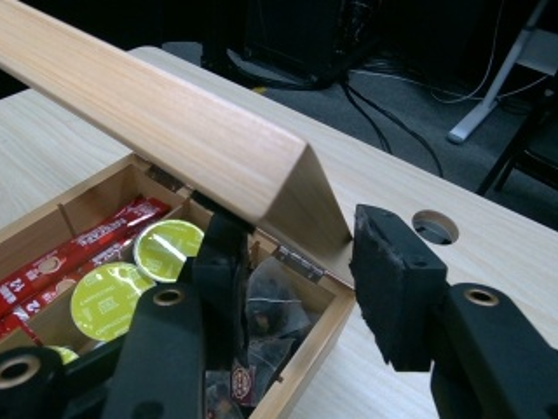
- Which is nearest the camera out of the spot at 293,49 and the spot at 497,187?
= spot at 497,187
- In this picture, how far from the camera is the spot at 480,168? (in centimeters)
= 155
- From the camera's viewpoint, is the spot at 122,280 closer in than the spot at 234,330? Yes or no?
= no
